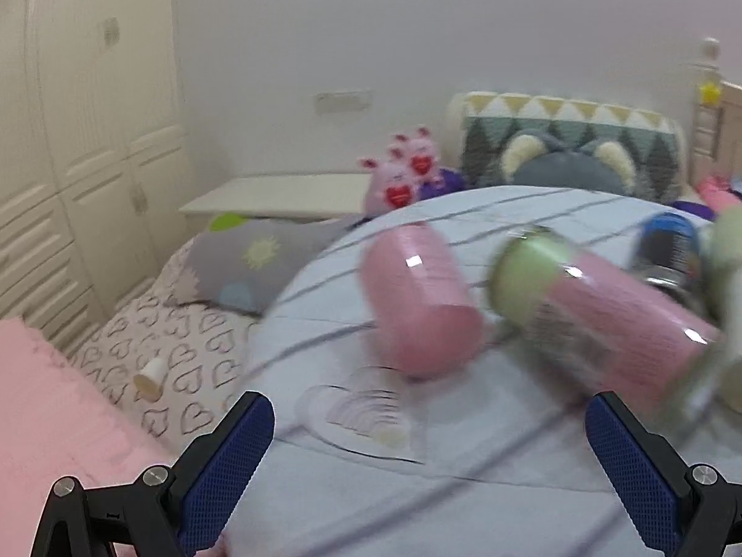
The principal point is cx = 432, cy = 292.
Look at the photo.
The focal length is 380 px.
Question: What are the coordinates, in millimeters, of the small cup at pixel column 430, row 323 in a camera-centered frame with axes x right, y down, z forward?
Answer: (1, 19, 186)

